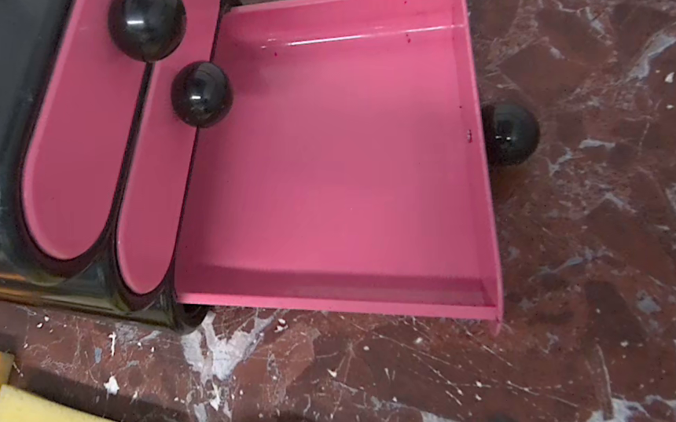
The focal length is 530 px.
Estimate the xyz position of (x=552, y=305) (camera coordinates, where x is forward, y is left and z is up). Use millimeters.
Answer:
(291, -95, -39)

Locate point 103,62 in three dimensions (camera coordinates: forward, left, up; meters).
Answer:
(0.183, 0.089, 0.052)

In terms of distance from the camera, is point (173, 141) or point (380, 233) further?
point (380, 233)

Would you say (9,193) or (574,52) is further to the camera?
(574,52)

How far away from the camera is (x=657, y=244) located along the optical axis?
0.962 feet

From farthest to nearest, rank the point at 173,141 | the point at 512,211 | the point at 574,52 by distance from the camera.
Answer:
the point at 574,52 > the point at 512,211 > the point at 173,141

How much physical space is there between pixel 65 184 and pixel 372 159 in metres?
0.188

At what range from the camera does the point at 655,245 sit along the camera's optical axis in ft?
0.962

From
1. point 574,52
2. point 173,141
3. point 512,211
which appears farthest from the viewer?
point 574,52

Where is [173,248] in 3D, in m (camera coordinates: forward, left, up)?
(0.252, 0.081, -0.018)

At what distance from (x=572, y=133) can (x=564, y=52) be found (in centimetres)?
4.7

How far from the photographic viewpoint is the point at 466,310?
0.257 meters

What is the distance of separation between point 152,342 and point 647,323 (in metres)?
0.244

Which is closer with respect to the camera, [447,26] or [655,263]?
[655,263]

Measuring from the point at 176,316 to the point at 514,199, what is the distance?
0.602 feet

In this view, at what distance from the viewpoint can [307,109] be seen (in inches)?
13.01

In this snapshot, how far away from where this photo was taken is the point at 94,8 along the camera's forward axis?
6.87 inches

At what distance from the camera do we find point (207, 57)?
27.7 centimetres

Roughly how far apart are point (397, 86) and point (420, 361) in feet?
0.467

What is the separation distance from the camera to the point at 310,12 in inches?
12.67

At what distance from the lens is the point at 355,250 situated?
0.993 ft

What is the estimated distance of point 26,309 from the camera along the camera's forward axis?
32.9cm

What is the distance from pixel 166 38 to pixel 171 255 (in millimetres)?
104
